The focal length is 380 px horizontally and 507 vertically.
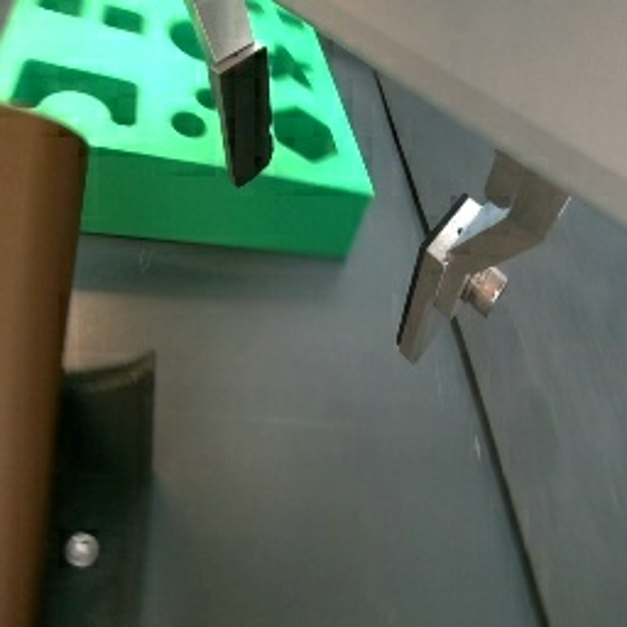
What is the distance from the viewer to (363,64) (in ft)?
1.657

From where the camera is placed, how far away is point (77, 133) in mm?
118

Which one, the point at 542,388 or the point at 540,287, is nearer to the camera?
the point at 542,388

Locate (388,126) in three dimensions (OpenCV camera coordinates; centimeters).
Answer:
(9.5, -16.3, 44.1)

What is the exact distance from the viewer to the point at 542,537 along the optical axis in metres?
0.216

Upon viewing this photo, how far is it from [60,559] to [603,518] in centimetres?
26.4

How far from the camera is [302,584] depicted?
17.9 centimetres

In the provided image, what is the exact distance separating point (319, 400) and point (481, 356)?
12.8cm

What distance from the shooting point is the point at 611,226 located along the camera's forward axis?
0.863 feet

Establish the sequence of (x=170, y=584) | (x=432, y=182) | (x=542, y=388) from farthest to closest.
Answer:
1. (x=432, y=182)
2. (x=542, y=388)
3. (x=170, y=584)

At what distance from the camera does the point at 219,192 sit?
23.8 centimetres

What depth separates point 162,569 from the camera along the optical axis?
6.47 inches

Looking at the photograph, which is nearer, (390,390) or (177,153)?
(177,153)

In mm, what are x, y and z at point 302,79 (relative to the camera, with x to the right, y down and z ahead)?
(-3, -151, 328)

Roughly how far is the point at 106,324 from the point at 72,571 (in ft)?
0.318

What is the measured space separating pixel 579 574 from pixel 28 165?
0.278 m

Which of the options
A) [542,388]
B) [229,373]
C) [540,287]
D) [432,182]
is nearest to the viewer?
[229,373]

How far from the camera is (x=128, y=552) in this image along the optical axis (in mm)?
157

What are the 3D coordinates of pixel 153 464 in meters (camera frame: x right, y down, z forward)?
(-0.074, 0.055, 0.184)

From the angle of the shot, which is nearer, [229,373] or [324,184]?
[229,373]

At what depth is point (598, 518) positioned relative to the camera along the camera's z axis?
20.6 centimetres

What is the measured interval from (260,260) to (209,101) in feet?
0.306

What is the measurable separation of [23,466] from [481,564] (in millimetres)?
220
